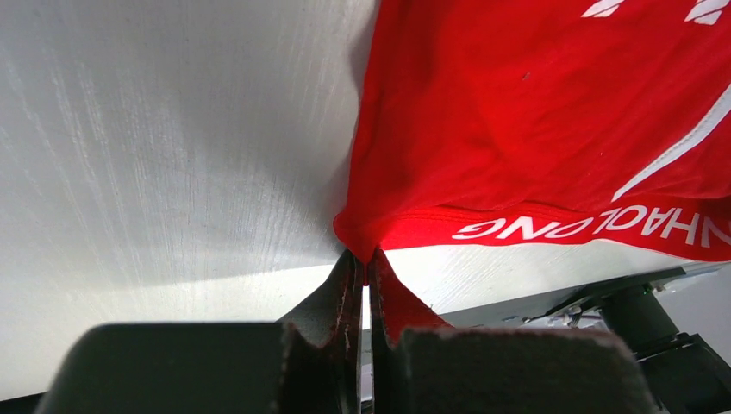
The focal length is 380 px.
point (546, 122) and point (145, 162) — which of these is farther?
point (546, 122)

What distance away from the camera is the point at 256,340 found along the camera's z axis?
1.26 inches

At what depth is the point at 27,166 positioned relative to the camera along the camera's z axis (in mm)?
74

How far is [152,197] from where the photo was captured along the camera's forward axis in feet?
0.299

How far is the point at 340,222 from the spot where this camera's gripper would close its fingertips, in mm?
29

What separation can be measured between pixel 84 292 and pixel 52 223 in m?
0.039

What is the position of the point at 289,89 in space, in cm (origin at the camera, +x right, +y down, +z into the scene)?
(-1.7, -2.5, 7.8)

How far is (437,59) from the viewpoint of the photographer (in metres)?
0.085

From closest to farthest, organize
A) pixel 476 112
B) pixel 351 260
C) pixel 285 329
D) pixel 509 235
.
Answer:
pixel 285 329 → pixel 476 112 → pixel 351 260 → pixel 509 235

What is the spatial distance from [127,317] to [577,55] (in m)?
0.172

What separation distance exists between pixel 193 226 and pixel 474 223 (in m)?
0.108

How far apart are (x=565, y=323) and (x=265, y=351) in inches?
21.19

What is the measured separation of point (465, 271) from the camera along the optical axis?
0.724ft

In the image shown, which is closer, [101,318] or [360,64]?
[360,64]

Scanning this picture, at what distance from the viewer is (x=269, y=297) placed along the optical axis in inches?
6.46

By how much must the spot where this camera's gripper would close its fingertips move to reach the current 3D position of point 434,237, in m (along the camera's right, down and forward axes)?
(0.030, -0.007, 0.012)

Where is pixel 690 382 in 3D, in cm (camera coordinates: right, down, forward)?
(33.1, 17.7, 37.8)

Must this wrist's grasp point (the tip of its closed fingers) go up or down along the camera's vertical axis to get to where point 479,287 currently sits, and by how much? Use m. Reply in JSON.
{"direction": "down", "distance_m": 0.035}

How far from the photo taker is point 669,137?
0.133 m

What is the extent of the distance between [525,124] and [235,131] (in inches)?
3.28

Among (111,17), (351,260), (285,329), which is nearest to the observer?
(285,329)

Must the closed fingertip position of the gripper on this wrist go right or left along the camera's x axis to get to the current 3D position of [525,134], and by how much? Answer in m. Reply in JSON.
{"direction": "right", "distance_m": 0.050}

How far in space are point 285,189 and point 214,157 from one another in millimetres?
23

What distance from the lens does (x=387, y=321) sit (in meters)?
0.076

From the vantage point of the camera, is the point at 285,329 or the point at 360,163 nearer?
the point at 285,329

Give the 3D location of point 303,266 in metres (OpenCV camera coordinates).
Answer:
(-0.026, 0.022, 0.148)

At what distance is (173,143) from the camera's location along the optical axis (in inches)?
3.15
